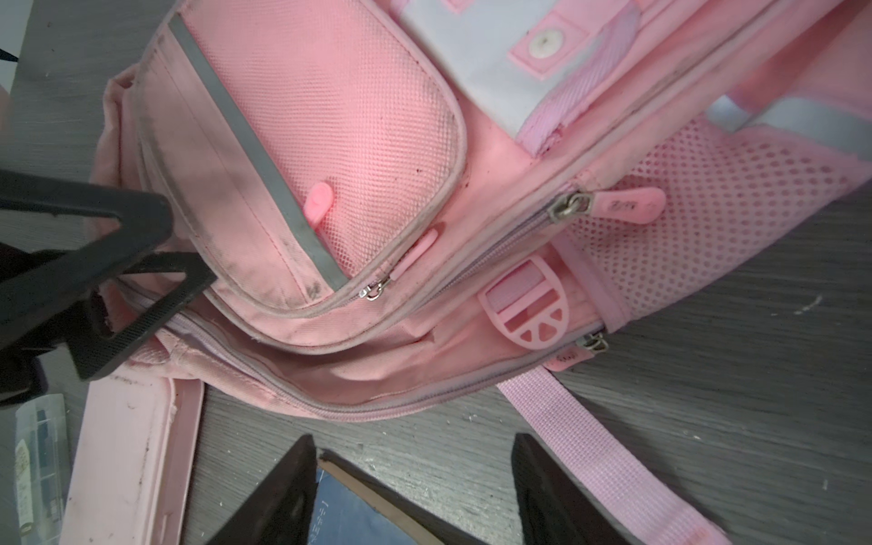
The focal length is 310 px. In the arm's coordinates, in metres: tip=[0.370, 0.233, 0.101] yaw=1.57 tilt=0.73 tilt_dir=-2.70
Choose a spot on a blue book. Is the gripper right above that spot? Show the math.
Blue book: pixel (349, 514)
Going straight down, the gripper lands at: (470, 395)
Error right in the picture ≈ -0.077 m
Error up in the picture ≈ -0.069 m
Picture right, in the arm's axes = (cos(yaw), sin(yaw)) = (cos(1.57), sin(1.57)) = (0.001, 1.000)
Picture up, in the arm's axes = (-sin(yaw), cos(yaw)) = (-1.000, 0.001)
Move = error right × picture right + error up × picture up = -0.077 × (0.001, 1.000) + (-0.069) × (-1.000, 0.001) = (0.069, -0.077) m
Goal = tip + move = (0.370, 0.233) + (0.069, -0.077) = (0.439, 0.156) m
Distance to move = √(0.069² + (-0.077)²) = 0.103 m
Lined up (within 0.02 m)? 0.103 ≥ 0.02, so no
